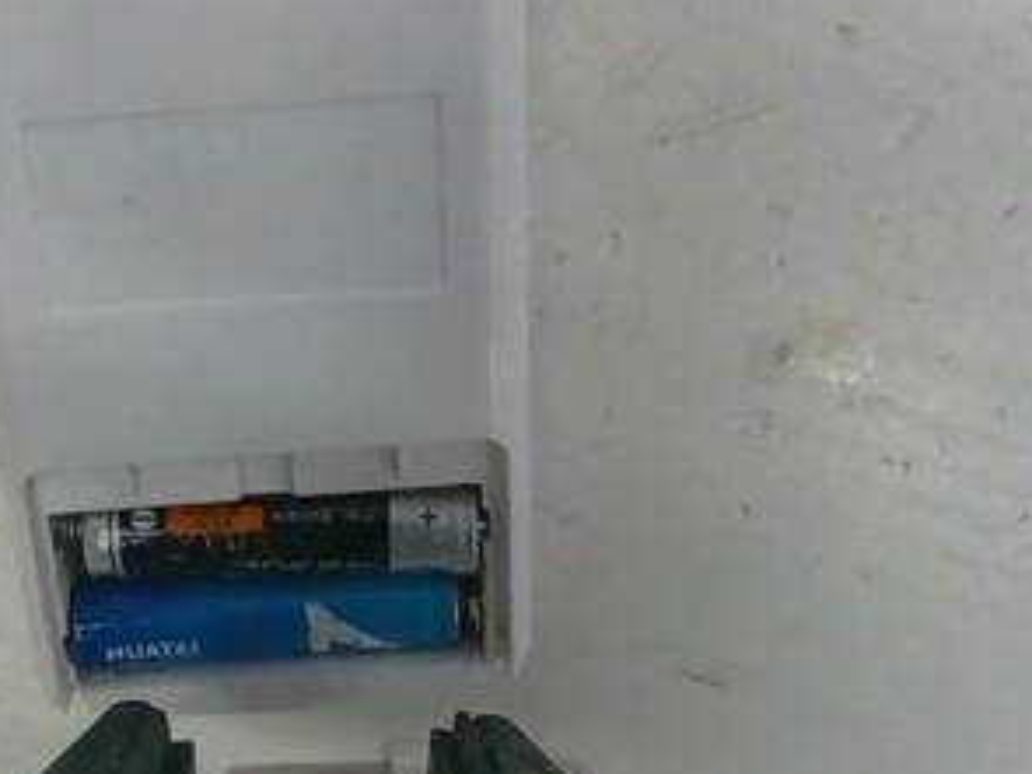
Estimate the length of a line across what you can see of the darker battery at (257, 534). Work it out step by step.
Real size ≈ 4.5 cm
Opposite edges: (58, 539), (484, 530)
Size in pixels = √((484 - 58)² + (539 - 530)²) = 426 px
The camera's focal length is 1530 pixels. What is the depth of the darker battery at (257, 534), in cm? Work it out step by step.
Distance from the camera = focal length · real size / size in pixels = 1530 · 4.5 / 426 = 16.2 cm
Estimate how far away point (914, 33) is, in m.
0.152
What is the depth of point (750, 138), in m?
0.156
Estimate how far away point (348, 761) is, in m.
0.189
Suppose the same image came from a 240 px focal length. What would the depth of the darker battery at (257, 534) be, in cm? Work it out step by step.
Distance from the camera = focal length · real size / size in pixels = 240 · 4.5 / 426 = 2.5 cm
